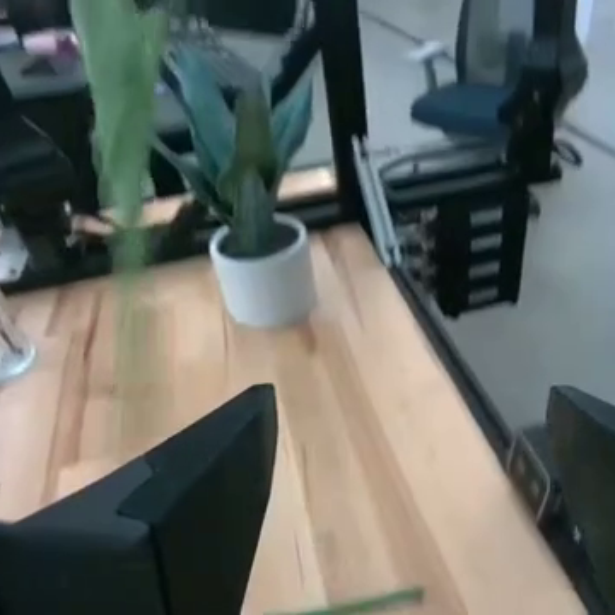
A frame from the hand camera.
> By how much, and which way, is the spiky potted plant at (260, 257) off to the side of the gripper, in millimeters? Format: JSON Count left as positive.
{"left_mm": 109}
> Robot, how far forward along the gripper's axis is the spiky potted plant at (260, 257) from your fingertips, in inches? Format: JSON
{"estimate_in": 16.3}
